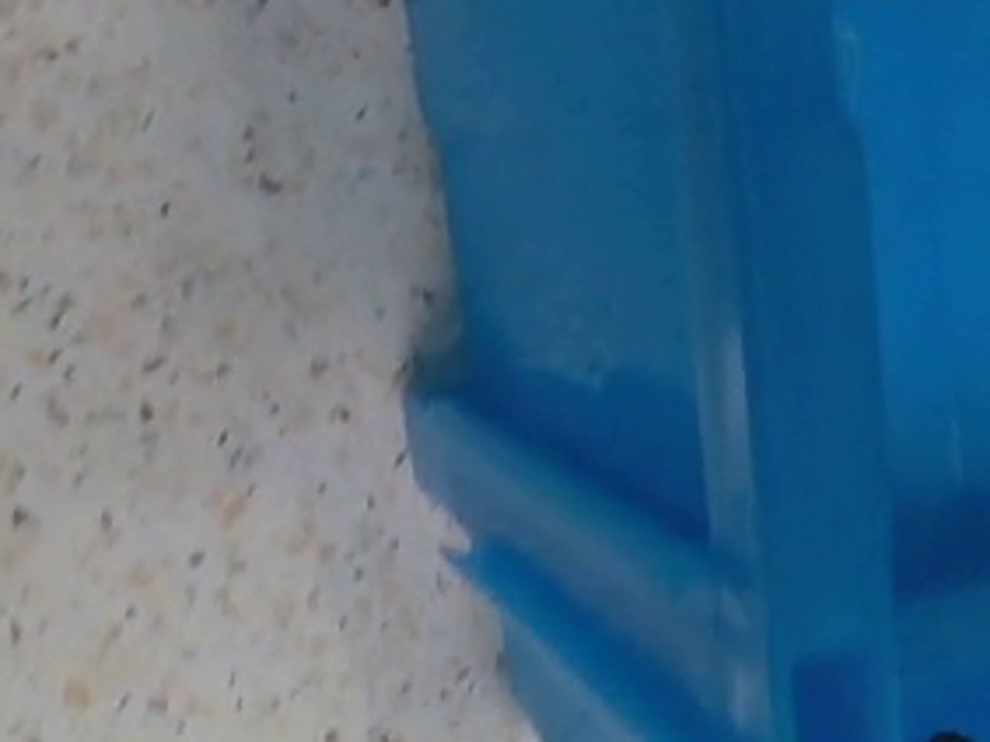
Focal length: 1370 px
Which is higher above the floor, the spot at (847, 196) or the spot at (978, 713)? The spot at (847, 196)
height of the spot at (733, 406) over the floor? About 10.7 cm
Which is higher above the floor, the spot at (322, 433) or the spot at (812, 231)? The spot at (812, 231)
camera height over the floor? About 20.1 cm
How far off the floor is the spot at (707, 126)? About 10.6 cm
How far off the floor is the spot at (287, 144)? About 0.0 cm
